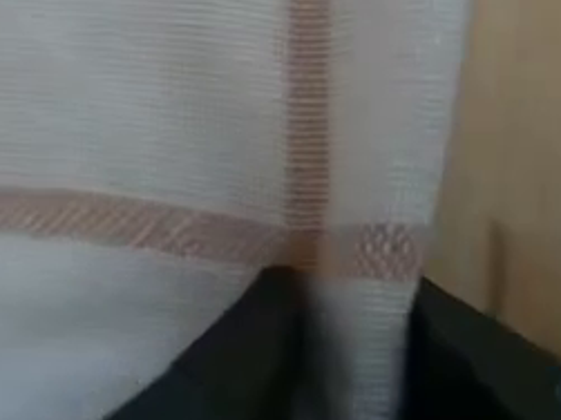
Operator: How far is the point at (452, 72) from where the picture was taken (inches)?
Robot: 4.1
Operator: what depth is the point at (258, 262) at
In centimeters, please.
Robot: 11.2
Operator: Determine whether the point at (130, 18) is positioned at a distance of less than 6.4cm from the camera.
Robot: No
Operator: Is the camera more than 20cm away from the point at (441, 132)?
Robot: No
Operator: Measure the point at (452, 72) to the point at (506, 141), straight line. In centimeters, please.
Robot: 1.5
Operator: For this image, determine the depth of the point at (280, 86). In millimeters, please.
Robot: 110
